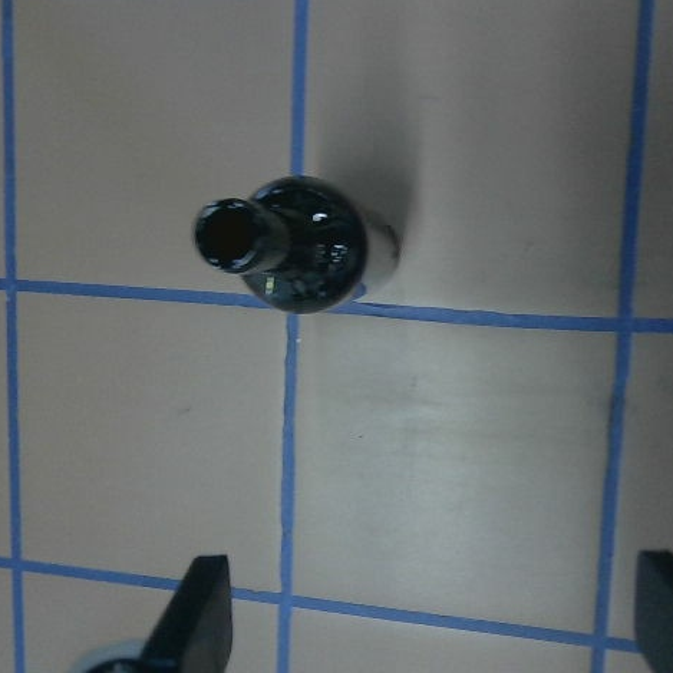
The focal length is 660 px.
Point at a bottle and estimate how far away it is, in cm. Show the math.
Location: (304, 248)
Edge pixels: (258, 295), (333, 187)
Size in pixels = √((333 - 258)² + (295 - 187)²) = 131 px
Real size ≈ 6.3 cm
Depth = focal length × real size / size in pixels = 660 × 6.3 / 131 = 31.7 cm
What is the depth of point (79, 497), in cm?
54.9
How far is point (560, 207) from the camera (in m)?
0.47
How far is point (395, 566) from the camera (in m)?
0.51
